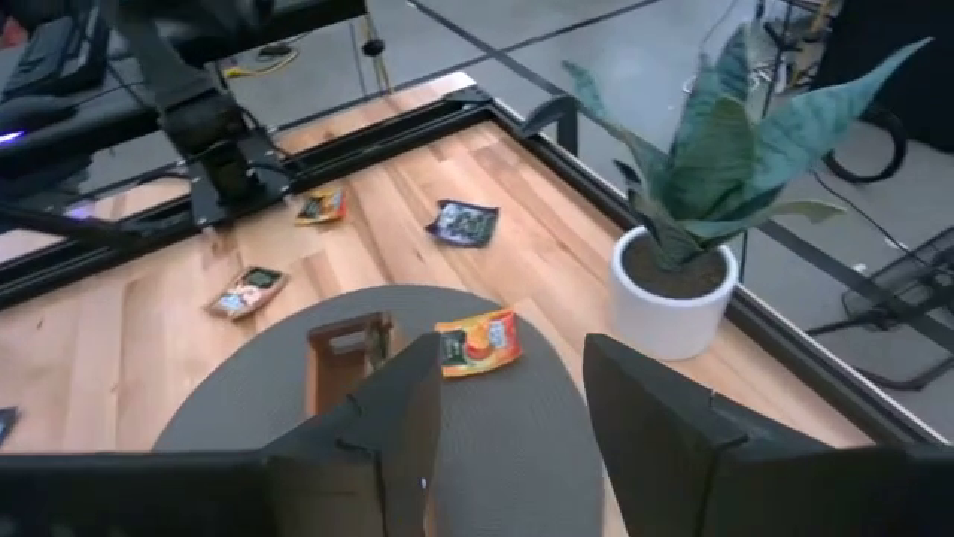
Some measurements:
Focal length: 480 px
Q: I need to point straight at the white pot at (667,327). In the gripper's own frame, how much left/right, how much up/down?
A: 14.1 centimetres to the right, then 11.8 centimetres down
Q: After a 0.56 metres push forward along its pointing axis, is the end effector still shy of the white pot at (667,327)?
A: Nope
